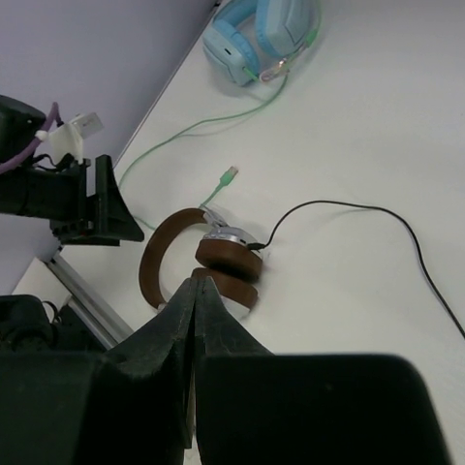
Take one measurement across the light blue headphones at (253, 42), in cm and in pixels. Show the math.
Real size ≈ 16.3 cm
Edge pixels: (203, 42), (311, 42)
Apparent size = 311 - 203 = 108 px
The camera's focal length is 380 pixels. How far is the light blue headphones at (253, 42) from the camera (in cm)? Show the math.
Distance = focal length · real size / apparent size = 380 · 16.3 / 108 = 57.4 cm
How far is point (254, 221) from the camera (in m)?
0.509
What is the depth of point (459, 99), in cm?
41.4
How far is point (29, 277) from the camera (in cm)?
77.6
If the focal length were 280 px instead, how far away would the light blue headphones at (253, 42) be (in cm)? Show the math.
Distance = focal length · real size / apparent size = 280 · 16.3 / 108 = 42.3 cm
